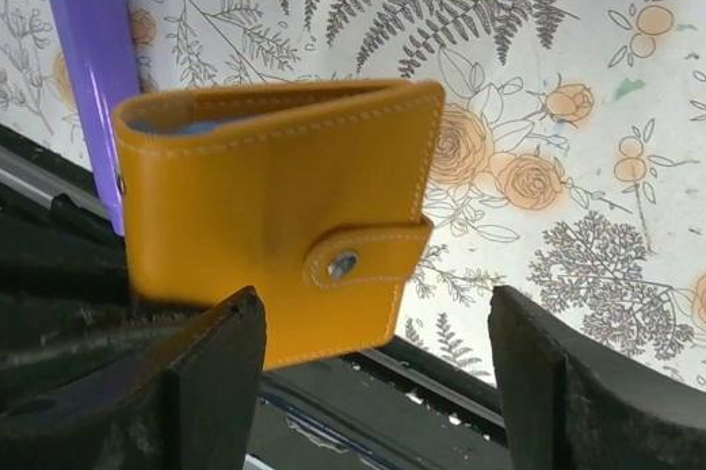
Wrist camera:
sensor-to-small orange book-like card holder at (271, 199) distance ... 14 cm
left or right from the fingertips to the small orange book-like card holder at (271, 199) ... left
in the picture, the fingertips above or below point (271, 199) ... below
